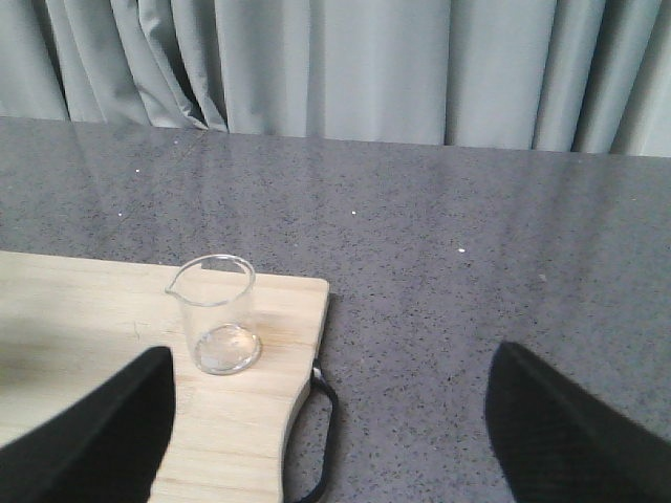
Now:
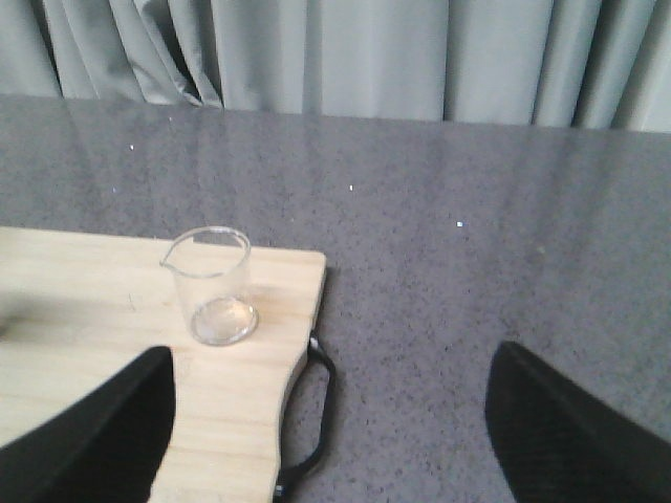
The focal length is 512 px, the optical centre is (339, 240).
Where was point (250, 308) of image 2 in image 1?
[253, 336]
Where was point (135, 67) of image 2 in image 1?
[142, 91]
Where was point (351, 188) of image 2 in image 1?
[354, 213]
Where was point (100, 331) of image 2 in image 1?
[104, 360]
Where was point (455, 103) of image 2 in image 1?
[457, 127]
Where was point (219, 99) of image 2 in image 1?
[224, 122]
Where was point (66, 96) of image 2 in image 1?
[74, 120]
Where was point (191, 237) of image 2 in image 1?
[197, 264]
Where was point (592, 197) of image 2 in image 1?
[593, 223]
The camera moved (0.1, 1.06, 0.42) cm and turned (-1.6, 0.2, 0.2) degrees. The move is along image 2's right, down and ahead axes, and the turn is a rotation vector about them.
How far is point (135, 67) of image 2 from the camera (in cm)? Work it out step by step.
In image 1: (142, 91)
Lens distortion: small
Corrected for the turn = (142, 91) rotated by (1.6, -0.2, -0.2) degrees = (138, 76)
Disparity in y = 76 - 67 = 9 px, too small to triangulate
Depth ~ 68.7 cm
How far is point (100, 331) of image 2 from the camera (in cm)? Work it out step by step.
In image 1: (104, 360)
Lens distortion: small
Corrected for the turn = (104, 360) rotated by (1.6, -0.2, -0.2) degrees = (104, 346)
Disparity in y = 346 - 331 = 15 px
Pixels from centre = 346 - 240 = 106 px
Depth = (focal length * move down - pixels from centre * move ahead) / disparity = (512 * 1.06 - 106 * 0.42) / 15 = (542.72 - 44.52) / 15 = 498.2 / 15 = 33.2 cm
